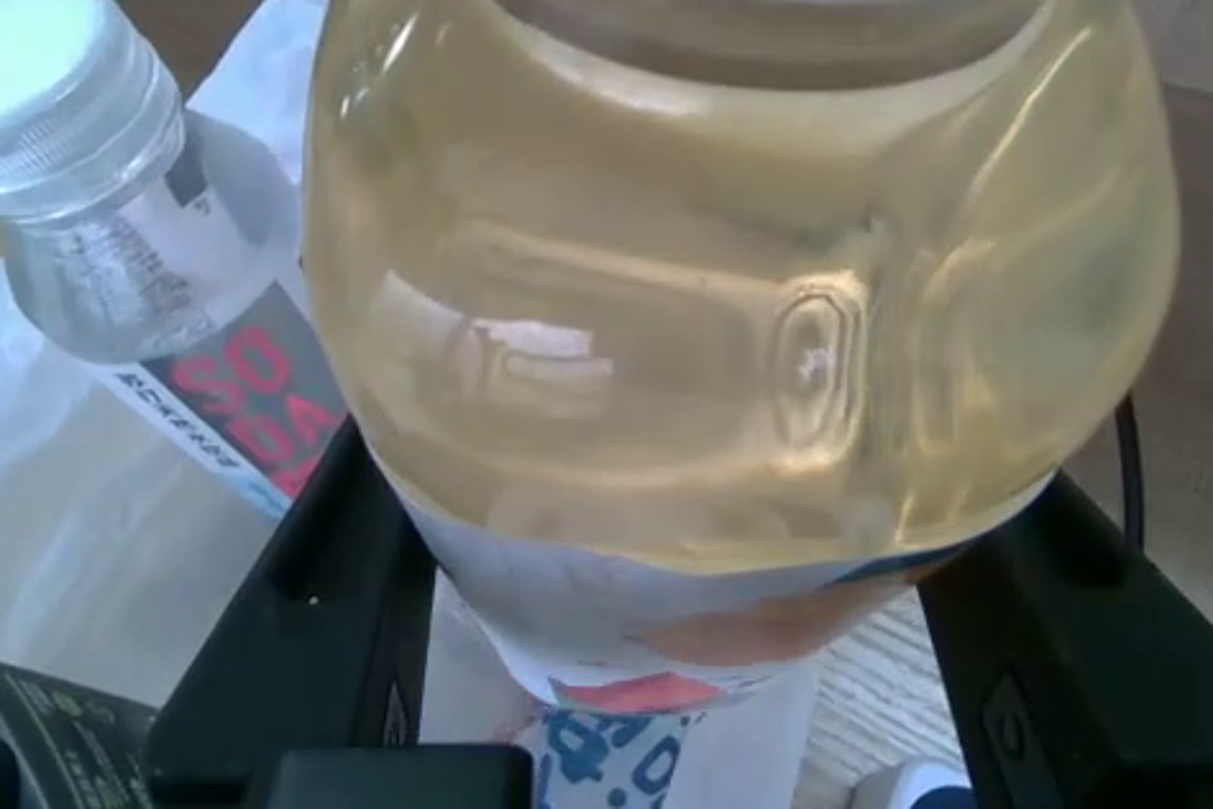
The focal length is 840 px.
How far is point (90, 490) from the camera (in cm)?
27.4
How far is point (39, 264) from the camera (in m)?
0.14
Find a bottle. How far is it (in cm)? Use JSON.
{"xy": [142, 198], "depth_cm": 13.5}
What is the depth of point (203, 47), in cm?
43.5
